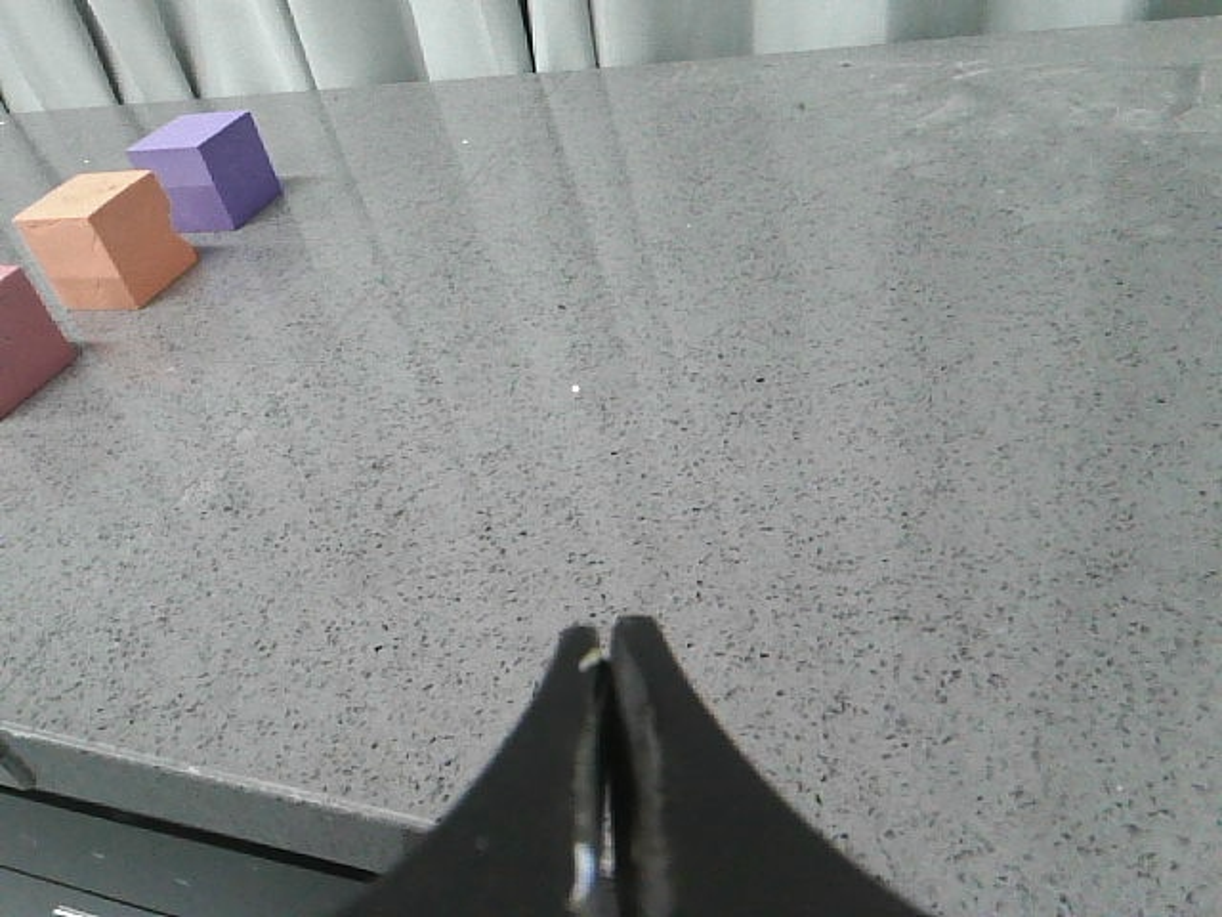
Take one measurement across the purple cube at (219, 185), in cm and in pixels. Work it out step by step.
True size ≈ 8.5 cm
Endpoints: (178, 117), (242, 223)
Apparent size = √((242 − 178)² + (223 − 117)²) = 124 px
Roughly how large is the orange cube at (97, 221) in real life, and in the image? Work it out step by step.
True size ≈ 8.7 cm
Endpoints: (71, 178), (146, 300)
Apparent size = √((146 − 71)² + (300 − 178)²) = 143 px
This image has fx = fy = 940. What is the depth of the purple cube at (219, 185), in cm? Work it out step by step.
Distance from the camera = focal length × true size ÷ apparent size = 940 × 8.5 ÷ 124 = 64.4 cm
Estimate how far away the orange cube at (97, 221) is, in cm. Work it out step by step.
Distance from the camera = focal length × true size ÷ apparent size = 940 × 8.7 ÷ 143 = 57.2 cm
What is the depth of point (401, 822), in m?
0.274
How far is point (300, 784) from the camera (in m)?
0.289
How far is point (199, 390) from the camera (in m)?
0.482
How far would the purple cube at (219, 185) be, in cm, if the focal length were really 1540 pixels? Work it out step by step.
Distance from the camera = focal length × true size ÷ apparent size = 1540 × 8.5 ÷ 124 = 105.6 cm
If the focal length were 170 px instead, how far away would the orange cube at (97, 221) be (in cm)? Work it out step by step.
Distance from the camera = focal length × true size ÷ apparent size = 170 × 8.7 ÷ 143 = 10.3 cm
